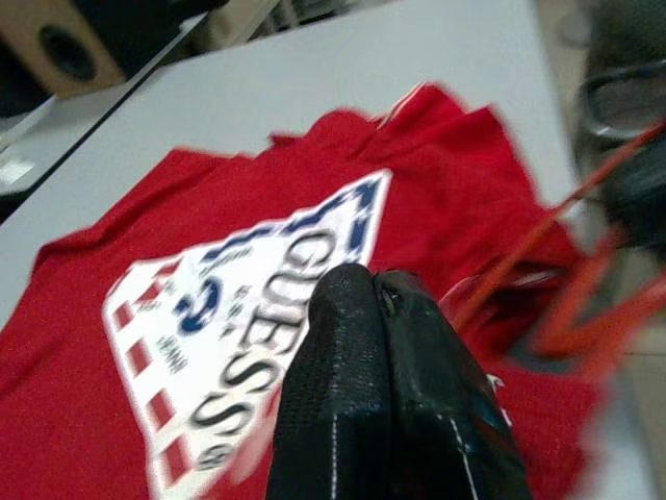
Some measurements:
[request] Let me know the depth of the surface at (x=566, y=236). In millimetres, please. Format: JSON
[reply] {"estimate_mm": 232}
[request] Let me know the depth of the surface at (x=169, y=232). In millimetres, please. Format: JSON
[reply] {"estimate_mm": 379}
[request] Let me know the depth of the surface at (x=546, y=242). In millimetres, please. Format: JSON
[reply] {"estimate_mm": 231}
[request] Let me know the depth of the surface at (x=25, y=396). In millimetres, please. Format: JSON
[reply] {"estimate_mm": 299}
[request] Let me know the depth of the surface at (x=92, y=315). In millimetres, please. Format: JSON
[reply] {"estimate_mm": 338}
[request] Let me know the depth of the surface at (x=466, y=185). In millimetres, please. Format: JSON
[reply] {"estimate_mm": 286}
